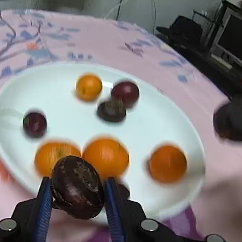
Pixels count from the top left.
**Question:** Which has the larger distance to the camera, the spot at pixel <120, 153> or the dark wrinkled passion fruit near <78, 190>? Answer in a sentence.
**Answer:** The spot at pixel <120, 153> is farther.

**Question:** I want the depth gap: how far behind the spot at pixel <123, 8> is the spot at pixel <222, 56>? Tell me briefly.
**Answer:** 31 centimetres farther.

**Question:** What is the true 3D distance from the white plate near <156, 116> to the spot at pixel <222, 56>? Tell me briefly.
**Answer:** 139 centimetres or so.

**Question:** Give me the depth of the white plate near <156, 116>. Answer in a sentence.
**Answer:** It's roughly 33 centimetres from the lens.

